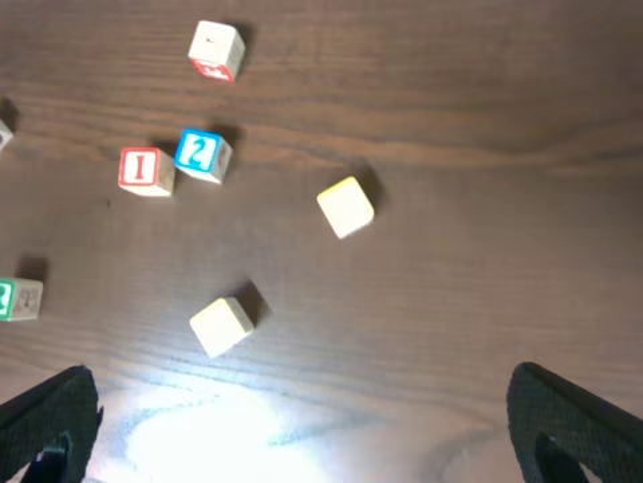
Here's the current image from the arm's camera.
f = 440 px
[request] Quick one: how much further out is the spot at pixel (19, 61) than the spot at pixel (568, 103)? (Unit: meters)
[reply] 0.049
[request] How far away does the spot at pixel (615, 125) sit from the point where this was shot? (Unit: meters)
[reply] 0.316
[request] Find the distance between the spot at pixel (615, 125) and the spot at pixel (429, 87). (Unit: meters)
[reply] 0.131
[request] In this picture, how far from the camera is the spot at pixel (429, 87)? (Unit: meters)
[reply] 0.332
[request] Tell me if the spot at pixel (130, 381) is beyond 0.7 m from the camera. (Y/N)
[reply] N
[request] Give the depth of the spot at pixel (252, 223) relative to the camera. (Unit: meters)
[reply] 0.334
